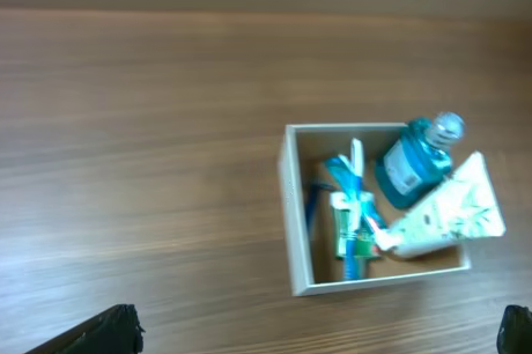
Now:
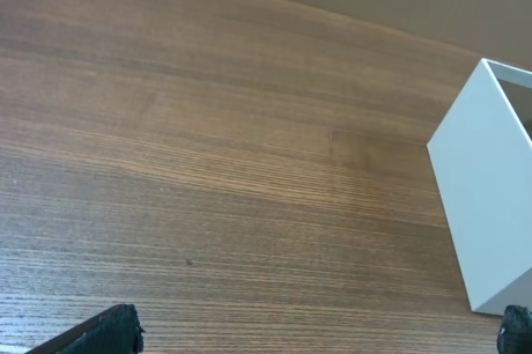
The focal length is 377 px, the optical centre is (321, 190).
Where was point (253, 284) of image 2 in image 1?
[161, 314]
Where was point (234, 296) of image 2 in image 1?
[151, 325]
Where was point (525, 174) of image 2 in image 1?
[300, 236]
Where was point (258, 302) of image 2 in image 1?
[165, 324]
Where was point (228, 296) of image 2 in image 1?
[148, 326]
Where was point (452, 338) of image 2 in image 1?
[281, 315]
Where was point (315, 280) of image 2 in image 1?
[197, 302]
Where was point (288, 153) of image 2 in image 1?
[172, 208]
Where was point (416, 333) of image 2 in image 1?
[259, 318]
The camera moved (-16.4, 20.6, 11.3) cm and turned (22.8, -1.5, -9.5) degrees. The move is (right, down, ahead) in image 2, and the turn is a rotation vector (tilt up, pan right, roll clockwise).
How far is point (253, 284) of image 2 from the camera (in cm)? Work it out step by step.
In image 1: (161, 314)
Lens distortion: small
Corrected for the turn = (161, 314) rotated by (-22.8, 1.5, 9.5) degrees = (100, 475)
Shift in y = 475 − 284 = 191 px
Pixels from centre = 475 − 190 = 285 px
Depth = (focal length × move down − pixels from centre × move ahead) / shift = (377 × 20.6 − 285 × 11.3) / 191 = (7766.2 − 3220.5) / 191 = 4545.7 / 191 = 23.8 cm
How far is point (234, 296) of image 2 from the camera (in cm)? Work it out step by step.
In image 1: (151, 325)
Lens distortion: small
Corrected for the turn = (151, 325) rotated by (-22.8, 1.5, 9.5) degrees = (83, 489)
Shift in y = 489 − 296 = 193 px
Pixels from centre = 489 − 190 = 299 px
Depth = (focal length × move down − pixels from centre × move ahead) / shift = (377 × 20.6 − 299 × 11.3) / 193 = (7766.2 − 3378.7) / 193 = 4387.5 / 193 = 22.7 cm
